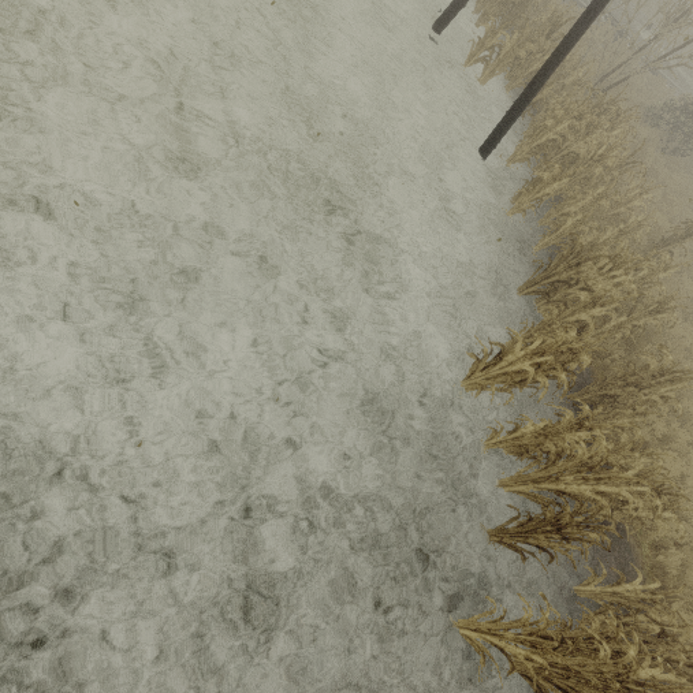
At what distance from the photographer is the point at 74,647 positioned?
3361 mm

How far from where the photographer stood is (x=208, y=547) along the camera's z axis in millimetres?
4152

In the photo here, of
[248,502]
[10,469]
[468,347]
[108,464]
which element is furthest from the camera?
[468,347]

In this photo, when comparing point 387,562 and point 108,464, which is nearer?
point 108,464

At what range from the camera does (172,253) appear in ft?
16.7

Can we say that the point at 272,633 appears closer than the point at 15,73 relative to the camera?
Yes

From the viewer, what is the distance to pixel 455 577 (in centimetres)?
561

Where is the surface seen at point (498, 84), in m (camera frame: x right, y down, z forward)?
(4.20, -7.29, 12.39)

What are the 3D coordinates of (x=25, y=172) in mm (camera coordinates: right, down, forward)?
(-3380, -1820, 4512)

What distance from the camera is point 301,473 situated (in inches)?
195

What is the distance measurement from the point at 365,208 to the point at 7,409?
565cm

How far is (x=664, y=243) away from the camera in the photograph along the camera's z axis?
11888mm

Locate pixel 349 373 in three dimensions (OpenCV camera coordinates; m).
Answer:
(0.03, 0.37, 5.86)

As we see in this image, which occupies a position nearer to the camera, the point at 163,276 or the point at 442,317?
the point at 163,276

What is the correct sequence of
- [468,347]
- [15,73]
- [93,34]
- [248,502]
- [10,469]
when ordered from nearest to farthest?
1. [10,469]
2. [248,502]
3. [15,73]
4. [93,34]
5. [468,347]

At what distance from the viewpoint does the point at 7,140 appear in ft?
14.9

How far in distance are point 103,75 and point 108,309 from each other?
327cm

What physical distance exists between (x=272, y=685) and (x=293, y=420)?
2.55 m

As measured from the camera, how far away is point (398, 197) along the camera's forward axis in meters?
7.96

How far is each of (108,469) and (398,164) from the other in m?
7.08

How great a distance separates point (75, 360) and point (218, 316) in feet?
5.08

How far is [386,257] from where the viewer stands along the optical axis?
7154 millimetres

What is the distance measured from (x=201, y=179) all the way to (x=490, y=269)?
18.4 feet
